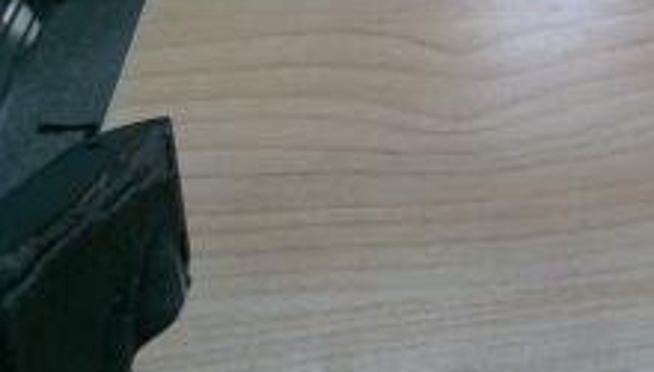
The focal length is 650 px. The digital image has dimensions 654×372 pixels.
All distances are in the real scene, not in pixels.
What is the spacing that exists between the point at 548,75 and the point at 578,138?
23mm

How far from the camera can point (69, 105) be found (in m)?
1.141

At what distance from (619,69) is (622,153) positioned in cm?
3.0

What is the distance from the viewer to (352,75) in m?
0.171

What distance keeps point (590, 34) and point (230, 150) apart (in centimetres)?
10.2

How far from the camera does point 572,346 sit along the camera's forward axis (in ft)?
0.390

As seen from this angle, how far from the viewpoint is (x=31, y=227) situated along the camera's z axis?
66mm

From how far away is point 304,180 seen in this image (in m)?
0.152

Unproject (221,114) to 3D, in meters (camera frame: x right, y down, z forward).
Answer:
(-0.026, -0.018, 0.168)

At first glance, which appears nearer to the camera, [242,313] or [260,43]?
[242,313]

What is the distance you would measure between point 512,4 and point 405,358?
0.111 m

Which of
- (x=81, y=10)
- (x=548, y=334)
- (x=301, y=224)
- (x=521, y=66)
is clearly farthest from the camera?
(x=81, y=10)

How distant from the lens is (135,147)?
83 mm

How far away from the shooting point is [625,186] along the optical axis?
0.138 meters

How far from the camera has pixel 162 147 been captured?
0.088 metres

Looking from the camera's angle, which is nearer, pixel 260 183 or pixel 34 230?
pixel 34 230

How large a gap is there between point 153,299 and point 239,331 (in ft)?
0.155

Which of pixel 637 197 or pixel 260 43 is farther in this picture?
pixel 260 43

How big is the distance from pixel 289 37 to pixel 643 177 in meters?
0.102

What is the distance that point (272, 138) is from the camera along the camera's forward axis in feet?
0.527

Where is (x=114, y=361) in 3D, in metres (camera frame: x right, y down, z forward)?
(-0.023, 0.019, 0.079)

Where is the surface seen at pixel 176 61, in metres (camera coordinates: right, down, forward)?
(-0.040, -0.034, 0.183)

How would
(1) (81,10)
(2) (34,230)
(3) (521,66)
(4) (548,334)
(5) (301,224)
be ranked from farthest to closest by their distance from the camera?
(1) (81,10) > (3) (521,66) > (5) (301,224) > (4) (548,334) > (2) (34,230)
